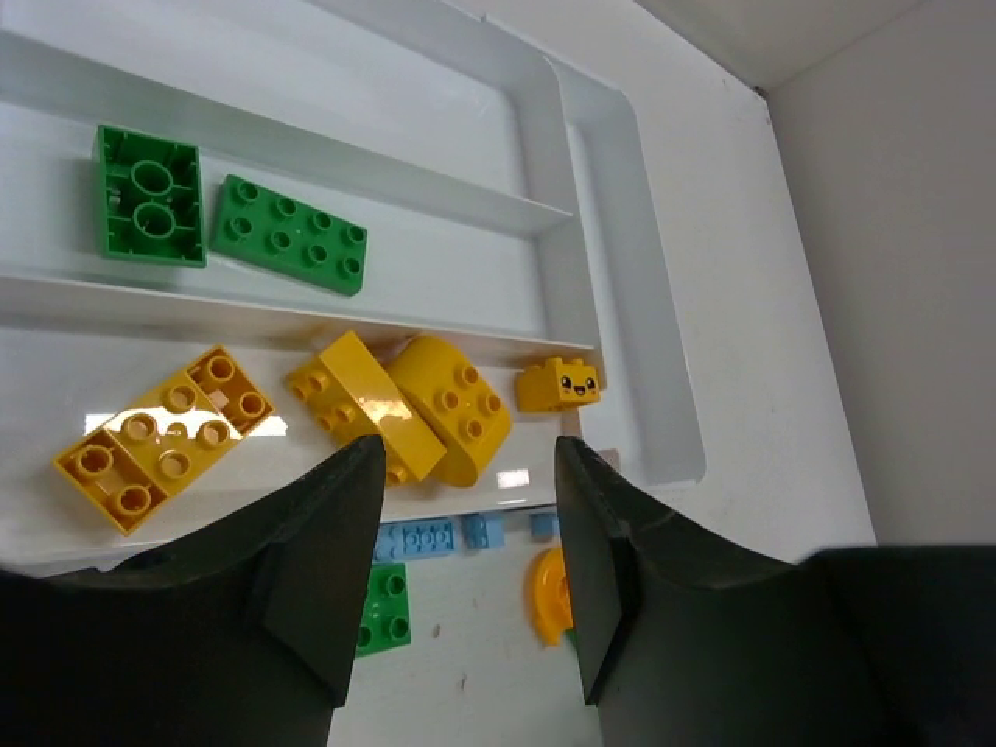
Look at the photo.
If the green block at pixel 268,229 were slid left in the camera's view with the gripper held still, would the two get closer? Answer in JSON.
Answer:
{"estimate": "no"}
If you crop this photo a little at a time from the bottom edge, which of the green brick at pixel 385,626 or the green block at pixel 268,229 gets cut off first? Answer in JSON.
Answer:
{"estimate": "the green brick"}
